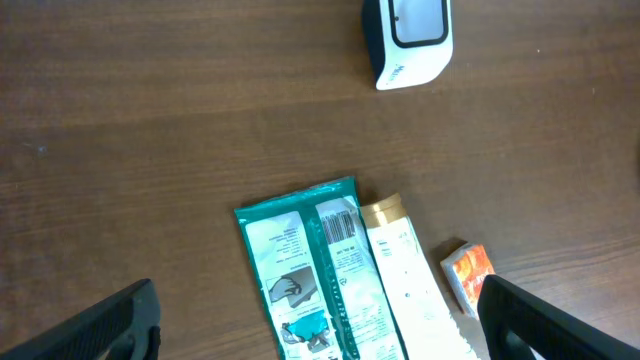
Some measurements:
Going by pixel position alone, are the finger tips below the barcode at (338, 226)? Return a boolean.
true
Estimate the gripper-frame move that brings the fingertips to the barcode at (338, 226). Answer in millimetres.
right: 19, down: 139, forward: 241
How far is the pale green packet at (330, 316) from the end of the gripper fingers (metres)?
0.279
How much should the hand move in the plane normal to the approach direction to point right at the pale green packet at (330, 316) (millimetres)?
right: 10, down: 213
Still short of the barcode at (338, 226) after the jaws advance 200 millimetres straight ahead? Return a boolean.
true
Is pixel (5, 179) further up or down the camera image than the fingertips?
up
